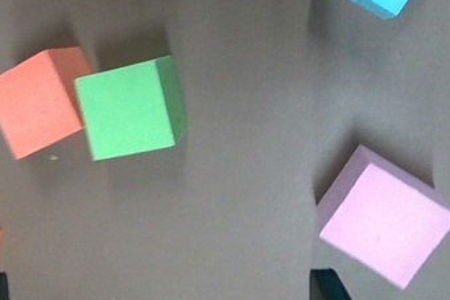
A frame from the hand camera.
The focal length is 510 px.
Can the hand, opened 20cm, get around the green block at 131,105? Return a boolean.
true
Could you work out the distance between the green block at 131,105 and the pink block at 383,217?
17.8cm
